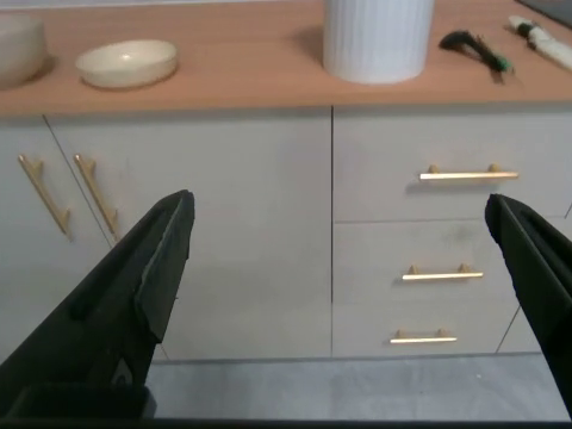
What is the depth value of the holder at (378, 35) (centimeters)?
45.0 cm
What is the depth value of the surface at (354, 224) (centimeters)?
63.6 cm
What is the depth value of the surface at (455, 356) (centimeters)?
97.8 cm
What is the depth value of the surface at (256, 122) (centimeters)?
52.5 cm
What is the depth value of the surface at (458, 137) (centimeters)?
52.4 cm
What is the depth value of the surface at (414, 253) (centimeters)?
67.4 cm
